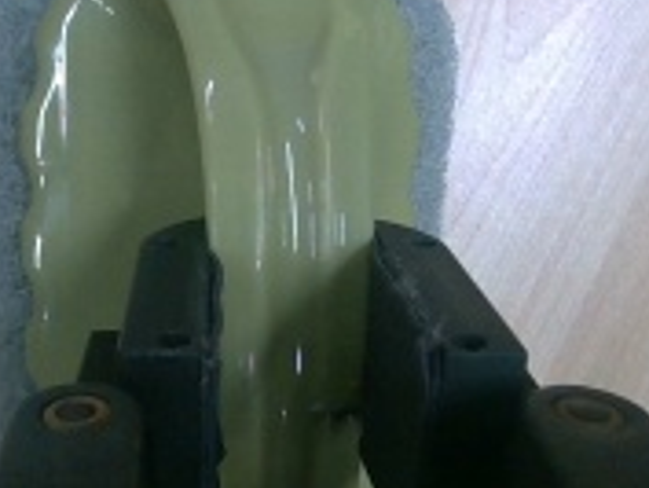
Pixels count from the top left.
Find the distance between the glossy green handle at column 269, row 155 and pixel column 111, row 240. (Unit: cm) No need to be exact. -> 3
